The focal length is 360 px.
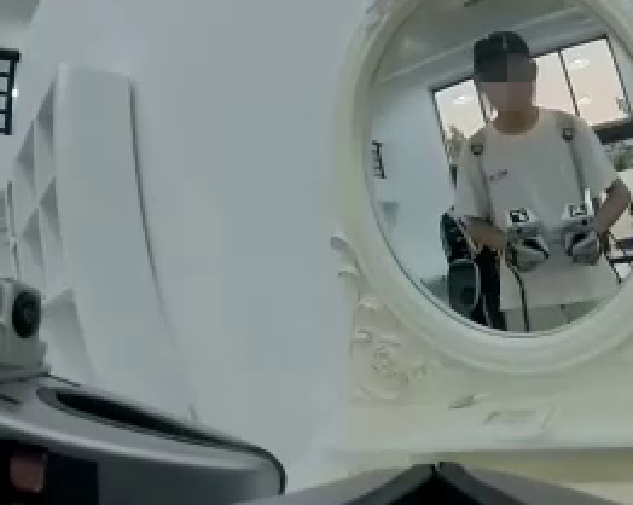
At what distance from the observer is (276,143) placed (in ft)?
2.53

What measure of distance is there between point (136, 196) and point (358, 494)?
1.27 meters

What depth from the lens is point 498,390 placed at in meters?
0.48

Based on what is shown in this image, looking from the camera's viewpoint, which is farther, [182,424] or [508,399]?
[508,399]

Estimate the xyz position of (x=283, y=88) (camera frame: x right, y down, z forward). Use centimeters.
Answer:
(-7.8, -33.3, 74.9)

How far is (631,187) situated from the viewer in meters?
0.36

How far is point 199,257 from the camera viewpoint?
3.295ft

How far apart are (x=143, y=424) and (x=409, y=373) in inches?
20.06

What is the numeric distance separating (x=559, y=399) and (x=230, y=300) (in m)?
0.76

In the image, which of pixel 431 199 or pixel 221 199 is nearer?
pixel 431 199

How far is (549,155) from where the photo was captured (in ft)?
1.48

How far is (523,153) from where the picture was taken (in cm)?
47.8

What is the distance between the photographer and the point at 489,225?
0.52 m

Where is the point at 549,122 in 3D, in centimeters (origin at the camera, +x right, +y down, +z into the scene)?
(32.5, -20.3, 44.5)

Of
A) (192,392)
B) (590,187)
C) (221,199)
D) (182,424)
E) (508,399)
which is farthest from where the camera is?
(192,392)

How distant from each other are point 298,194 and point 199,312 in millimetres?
497

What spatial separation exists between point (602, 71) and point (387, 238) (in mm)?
431

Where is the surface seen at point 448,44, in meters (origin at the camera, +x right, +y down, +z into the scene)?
(0.192, -0.344, 0.530)

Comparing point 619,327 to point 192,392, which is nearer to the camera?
point 619,327

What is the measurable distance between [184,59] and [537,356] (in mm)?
1119

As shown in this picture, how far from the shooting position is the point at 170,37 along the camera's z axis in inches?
41.63

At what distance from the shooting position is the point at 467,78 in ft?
1.71

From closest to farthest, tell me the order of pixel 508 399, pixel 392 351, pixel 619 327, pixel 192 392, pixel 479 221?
pixel 619 327, pixel 508 399, pixel 479 221, pixel 392 351, pixel 192 392
